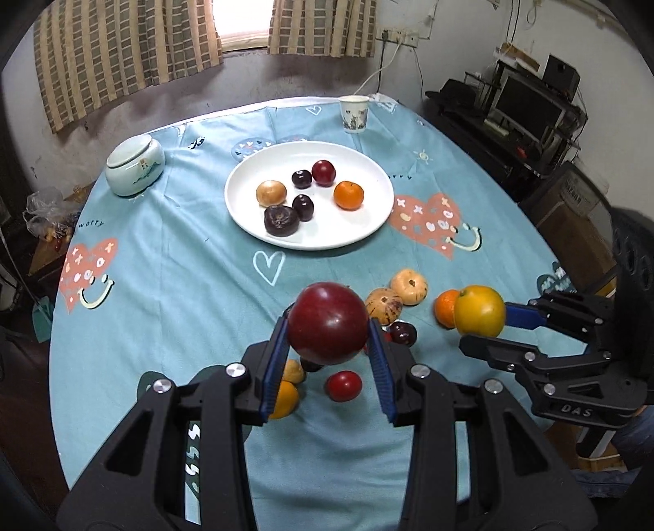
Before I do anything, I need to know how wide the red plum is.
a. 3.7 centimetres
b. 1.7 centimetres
a. 3.7 centimetres
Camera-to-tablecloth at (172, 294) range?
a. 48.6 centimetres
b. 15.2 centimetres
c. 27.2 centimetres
c. 27.2 centimetres
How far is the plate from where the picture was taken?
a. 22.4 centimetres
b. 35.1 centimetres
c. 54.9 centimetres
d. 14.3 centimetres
b. 35.1 centimetres
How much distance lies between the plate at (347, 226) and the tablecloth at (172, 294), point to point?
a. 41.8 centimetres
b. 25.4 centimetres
b. 25.4 centimetres
